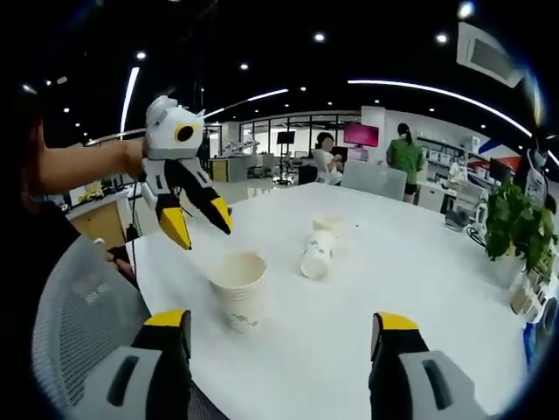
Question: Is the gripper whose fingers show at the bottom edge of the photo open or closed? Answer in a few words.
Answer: It is open.

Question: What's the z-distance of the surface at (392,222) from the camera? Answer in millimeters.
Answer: 638 millimetres

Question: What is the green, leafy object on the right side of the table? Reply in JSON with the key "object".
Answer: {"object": "potted plant"}

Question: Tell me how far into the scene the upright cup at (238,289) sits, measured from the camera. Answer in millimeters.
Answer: 191 millimetres

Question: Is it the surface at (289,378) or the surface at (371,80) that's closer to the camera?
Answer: the surface at (289,378)

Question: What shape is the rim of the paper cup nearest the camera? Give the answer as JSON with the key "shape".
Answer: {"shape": "round"}

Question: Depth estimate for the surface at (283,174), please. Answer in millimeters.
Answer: 5388 millimetres

